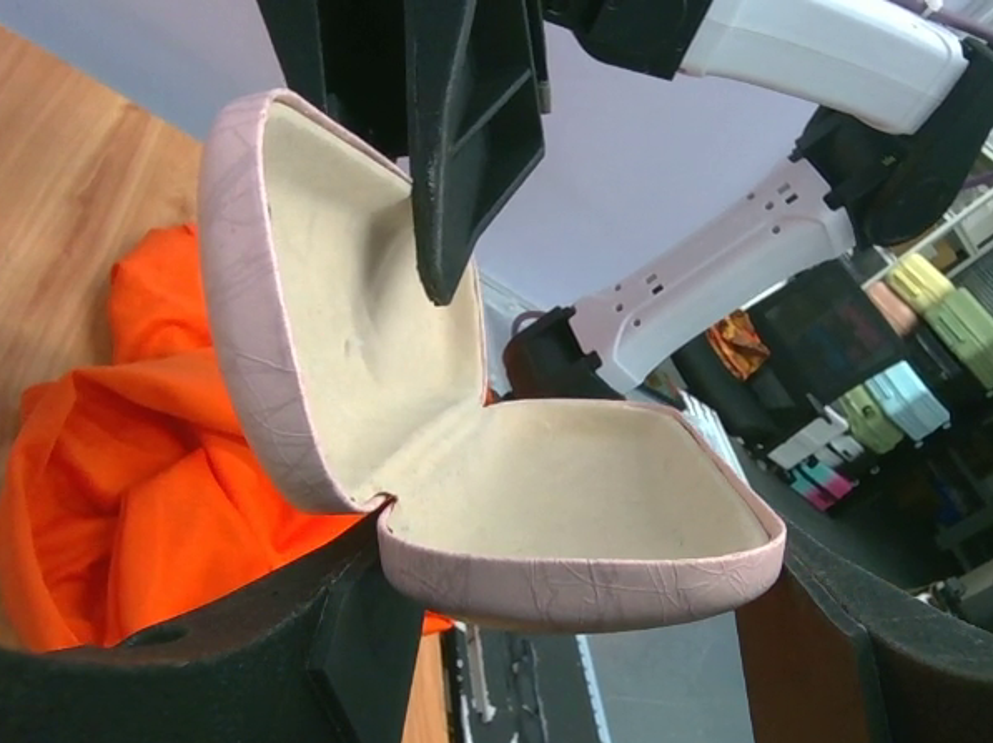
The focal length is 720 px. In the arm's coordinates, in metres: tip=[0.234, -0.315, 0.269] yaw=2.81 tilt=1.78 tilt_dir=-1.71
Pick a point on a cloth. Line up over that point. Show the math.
Cloth: pixel (148, 522)
Spot straight below the gripper: (586, 495)
Error right in the image ~ -0.068 m
Error up in the image ~ 0.115 m, ignoring height (the point only appears below the landing spot because of the viewpoint)
Image right, in the arm's axes = (cos(yaw), sin(yaw)) = (cos(2.81), sin(2.81)) = (-0.946, 0.326)
Image up, in the arm's axes = (-sin(yaw), cos(yaw)) = (-0.326, -0.946)
Move = error right * image right + error up * image up = -0.068 * (-0.946, 0.326) + 0.115 * (-0.326, -0.946) = (0.027, -0.131) m
Goal = tip + move = (0.234, -0.315) + (0.027, -0.131) = (0.261, -0.446) m
Length of the move = sqrt(0.027**2 + (-0.131)**2) = 0.134 m
Already lined up (within 0.02 m)? 0.134 >= 0.02, so no
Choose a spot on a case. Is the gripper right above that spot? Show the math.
Case: pixel (569, 522)
Spot straight below the gripper: (586, 495)
Error right in the image ~ -0.018 m
Error up in the image ~ -0.034 m
Image right, in the arm's axes = (cos(yaw), sin(yaw)) = (cos(2.81), sin(2.81)) = (-0.946, 0.326)
Image up, in the arm's axes = (-sin(yaw), cos(yaw)) = (-0.326, -0.946)
Move = error right * image right + error up * image up = -0.018 * (-0.946, 0.326) + (-0.034) * (-0.326, -0.946) = (0.028, 0.026) m
Goal = tip + move = (0.234, -0.315) + (0.028, 0.026) = (0.262, -0.289) m
Length of the move = sqrt(0.028**2 + 0.026**2) = 0.038 m
Lined up (within 0.02 m)? 0.038 >= 0.02, so no
